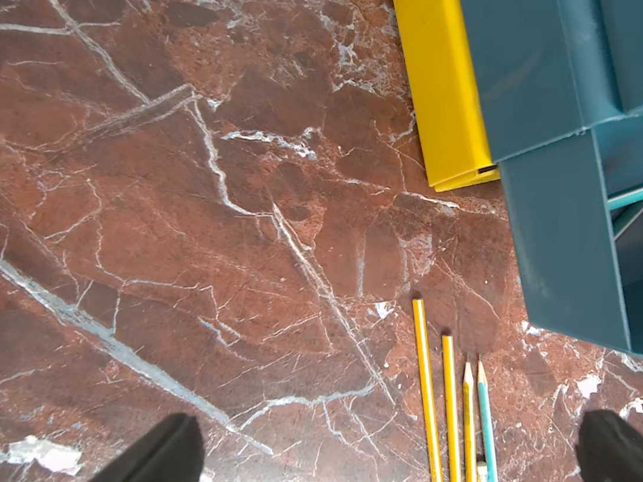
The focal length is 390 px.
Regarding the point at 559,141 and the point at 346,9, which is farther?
the point at 346,9

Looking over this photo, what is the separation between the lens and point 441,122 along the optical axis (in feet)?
0.718

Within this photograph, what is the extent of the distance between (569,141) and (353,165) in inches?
5.51

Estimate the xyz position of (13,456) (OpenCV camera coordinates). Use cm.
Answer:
(-14.5, 9.6, 22.8)

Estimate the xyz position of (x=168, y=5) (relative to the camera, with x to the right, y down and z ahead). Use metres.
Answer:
(-0.088, -0.131, 0.242)

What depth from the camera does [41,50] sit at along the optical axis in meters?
0.233

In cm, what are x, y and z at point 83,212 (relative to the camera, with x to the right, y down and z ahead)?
(-12.3, -1.6, 23.4)

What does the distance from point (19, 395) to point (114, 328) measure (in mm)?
48

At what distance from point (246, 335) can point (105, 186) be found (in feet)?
0.355

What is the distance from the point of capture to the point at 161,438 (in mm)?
94

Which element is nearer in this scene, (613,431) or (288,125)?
(613,431)

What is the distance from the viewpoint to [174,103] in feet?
0.790

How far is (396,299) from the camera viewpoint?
25.7cm

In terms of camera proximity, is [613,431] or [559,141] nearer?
[613,431]

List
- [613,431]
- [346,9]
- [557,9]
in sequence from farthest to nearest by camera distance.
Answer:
[346,9], [557,9], [613,431]

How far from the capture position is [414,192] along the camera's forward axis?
0.260 meters

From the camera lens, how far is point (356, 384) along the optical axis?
0.827 feet

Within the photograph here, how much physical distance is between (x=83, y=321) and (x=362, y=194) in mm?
164

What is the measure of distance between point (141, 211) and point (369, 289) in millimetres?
138

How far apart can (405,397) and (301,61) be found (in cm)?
21.2

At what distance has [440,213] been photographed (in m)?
0.262

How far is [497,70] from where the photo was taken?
161mm

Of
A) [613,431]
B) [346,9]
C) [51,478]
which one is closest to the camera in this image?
[613,431]
